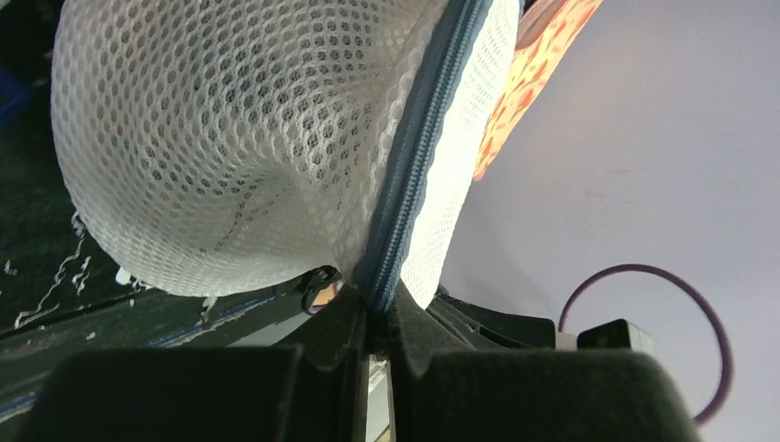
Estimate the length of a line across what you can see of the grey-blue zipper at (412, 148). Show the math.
Actual size ≈ 1.1 cm
Endpoints: (393, 142), (433, 155)
Size in pixels = √((433 − 393)² + (155 − 142)²) = 42 px
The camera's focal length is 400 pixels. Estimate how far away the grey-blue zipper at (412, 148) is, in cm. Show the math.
Depth = focal length × actual size ÷ size in pixels = 400 × 1.1 ÷ 42 = 10.5 cm
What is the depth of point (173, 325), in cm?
31.3
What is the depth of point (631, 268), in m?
0.610
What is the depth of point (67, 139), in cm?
13.5
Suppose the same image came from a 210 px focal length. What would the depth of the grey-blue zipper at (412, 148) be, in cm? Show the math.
Depth = focal length × actual size ÷ size in pixels = 210 × 1.1 ÷ 42 = 5.5 cm
